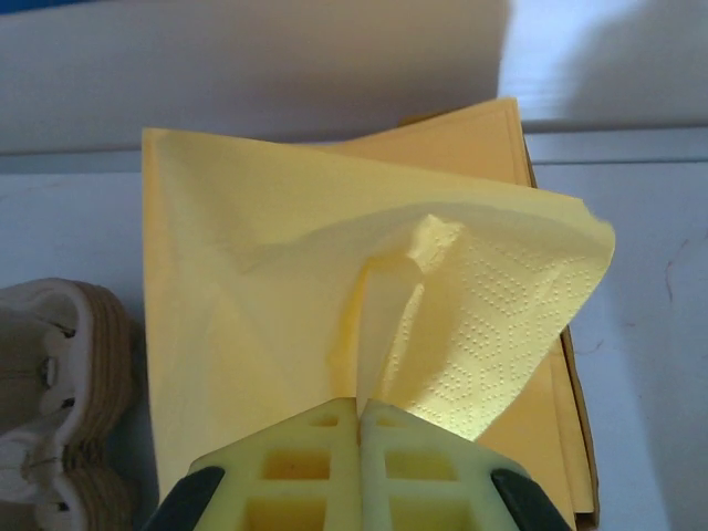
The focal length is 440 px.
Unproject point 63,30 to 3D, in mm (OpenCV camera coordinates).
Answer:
(-163, -133, 244)

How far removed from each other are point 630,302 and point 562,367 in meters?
0.08

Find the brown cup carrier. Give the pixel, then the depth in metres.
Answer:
(55, 377), 0.291 metres

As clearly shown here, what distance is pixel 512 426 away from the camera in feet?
0.65

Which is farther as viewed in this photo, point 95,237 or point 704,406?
point 95,237

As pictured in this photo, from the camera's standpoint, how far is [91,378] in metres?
0.24

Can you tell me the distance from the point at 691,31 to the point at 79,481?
385mm

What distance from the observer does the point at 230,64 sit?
0.26m

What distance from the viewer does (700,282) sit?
0.24m

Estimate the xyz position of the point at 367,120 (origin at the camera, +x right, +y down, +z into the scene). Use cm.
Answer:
(1.1, -10.2, 30.5)

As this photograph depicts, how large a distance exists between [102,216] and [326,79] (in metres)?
0.22

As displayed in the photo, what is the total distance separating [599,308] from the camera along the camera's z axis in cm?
24.9

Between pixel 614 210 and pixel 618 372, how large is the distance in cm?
9.5

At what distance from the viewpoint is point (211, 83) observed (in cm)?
28.1

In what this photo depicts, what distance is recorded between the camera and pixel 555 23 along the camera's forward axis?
207 mm

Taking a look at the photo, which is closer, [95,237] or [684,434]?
[684,434]

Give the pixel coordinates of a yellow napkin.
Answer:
(365, 278)

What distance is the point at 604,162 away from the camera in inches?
10.66

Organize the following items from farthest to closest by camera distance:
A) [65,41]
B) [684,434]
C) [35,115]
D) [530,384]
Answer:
[35,115], [65,41], [684,434], [530,384]
